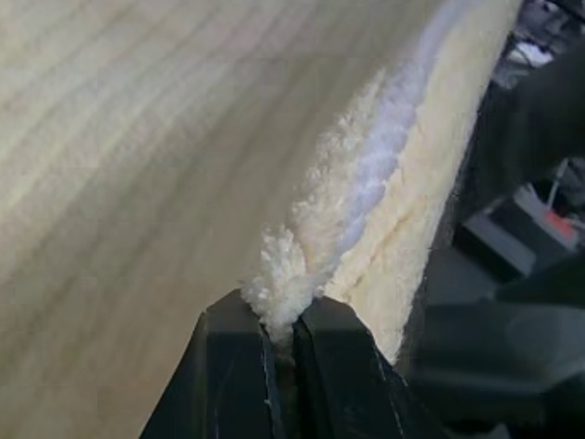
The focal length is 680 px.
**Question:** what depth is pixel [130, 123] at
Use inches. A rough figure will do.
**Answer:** I'd estimate 8 in.

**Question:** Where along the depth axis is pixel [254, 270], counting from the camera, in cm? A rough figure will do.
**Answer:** The camera is 8 cm from pixel [254, 270].

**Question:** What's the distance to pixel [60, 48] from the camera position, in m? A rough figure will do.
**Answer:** Maybe 0.21 m.

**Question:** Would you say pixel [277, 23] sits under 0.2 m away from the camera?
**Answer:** nope

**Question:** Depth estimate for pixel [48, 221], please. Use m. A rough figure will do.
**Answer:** Depth: 0.16 m.

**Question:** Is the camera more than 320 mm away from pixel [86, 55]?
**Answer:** nope

